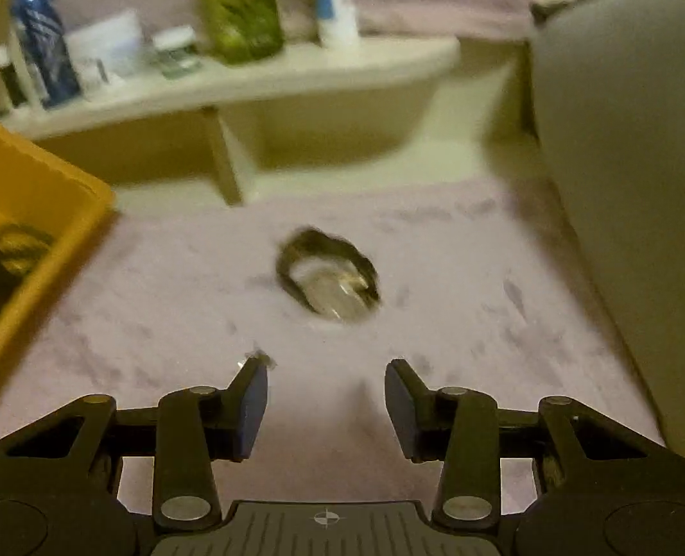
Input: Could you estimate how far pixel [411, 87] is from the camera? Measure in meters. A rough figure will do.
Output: Roughly 0.36 meters.
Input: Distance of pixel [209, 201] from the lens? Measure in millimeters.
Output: 362 millimeters from the camera.
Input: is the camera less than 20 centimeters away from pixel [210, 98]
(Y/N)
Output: N
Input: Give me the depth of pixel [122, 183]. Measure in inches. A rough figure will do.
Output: Approximately 16 inches.
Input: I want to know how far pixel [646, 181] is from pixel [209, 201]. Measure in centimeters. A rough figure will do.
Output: About 30 centimeters, straight-line.
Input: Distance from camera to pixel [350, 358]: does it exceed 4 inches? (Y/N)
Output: Y
